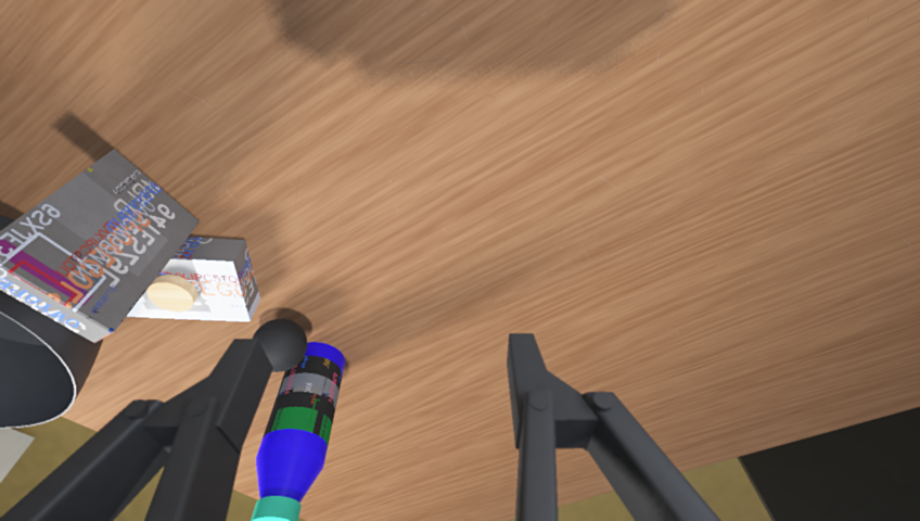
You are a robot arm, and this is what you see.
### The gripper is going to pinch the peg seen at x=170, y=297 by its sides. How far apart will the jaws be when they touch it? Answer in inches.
1.1

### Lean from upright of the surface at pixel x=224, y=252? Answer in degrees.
0

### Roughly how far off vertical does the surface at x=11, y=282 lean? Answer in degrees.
90

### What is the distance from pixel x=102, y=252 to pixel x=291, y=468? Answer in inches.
7.2

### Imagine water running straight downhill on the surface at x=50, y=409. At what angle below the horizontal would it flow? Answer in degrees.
83

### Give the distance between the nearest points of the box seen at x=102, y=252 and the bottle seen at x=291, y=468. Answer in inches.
5.3

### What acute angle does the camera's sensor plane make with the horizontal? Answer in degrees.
39

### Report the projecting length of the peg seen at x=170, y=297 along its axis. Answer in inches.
0.3

